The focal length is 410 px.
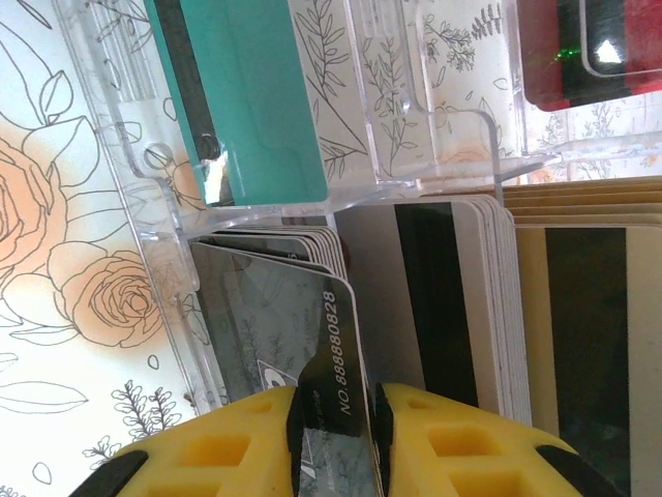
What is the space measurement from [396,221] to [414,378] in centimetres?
3.6

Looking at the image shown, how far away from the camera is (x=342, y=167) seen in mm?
145

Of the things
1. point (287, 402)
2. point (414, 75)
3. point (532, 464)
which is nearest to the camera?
point (532, 464)

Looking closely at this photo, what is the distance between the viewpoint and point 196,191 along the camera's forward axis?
118 mm

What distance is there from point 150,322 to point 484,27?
0.181 metres

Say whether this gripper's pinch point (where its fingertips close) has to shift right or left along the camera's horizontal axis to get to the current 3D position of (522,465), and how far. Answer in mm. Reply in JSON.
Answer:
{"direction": "right", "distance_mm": 26}

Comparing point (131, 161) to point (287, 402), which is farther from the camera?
point (131, 161)

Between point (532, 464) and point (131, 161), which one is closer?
point (532, 464)

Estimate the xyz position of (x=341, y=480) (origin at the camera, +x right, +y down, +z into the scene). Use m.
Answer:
(0.002, 0.053, 0.091)

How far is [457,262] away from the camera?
0.075 m

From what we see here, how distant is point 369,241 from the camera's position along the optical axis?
8.8 cm

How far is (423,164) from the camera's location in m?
0.167

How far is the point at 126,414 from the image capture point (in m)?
0.114

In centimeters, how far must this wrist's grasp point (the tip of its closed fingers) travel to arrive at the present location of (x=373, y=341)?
1.6

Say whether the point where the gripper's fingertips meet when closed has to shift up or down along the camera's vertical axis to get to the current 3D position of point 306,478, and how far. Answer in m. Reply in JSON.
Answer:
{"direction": "down", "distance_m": 0.022}

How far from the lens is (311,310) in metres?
0.080

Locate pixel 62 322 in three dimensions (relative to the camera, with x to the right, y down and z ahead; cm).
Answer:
(-7.0, 1.9, 10.3)

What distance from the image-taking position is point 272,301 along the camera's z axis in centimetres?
8.9

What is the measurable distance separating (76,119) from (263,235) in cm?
5.8

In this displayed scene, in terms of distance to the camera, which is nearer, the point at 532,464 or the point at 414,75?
the point at 532,464

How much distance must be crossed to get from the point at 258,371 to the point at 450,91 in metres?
0.138

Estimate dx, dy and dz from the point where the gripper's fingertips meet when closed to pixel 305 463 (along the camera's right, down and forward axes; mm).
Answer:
(-8, 18, 6)

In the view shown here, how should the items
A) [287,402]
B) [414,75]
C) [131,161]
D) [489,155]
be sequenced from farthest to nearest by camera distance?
[489,155]
[414,75]
[131,161]
[287,402]

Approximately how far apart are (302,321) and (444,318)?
2.9 cm

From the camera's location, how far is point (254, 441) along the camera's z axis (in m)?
0.066

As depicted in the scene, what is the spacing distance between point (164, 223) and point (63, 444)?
0.065 meters

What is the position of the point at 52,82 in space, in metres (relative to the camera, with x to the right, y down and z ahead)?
(-0.068, -0.040, 0.097)
